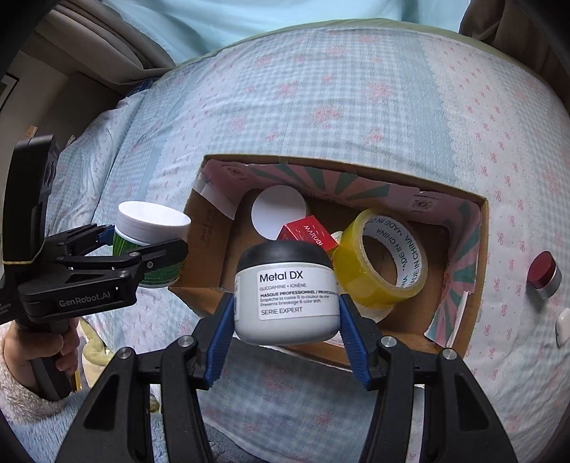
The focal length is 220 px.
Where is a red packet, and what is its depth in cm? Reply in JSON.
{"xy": [307, 229], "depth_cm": 20.0}
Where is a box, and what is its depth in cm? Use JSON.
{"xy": [448, 217], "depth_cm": 18.4}
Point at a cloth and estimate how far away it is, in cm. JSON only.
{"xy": [374, 94], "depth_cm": 26.9}
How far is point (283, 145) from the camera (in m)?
0.31
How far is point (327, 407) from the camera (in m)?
0.22
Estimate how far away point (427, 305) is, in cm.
20.6
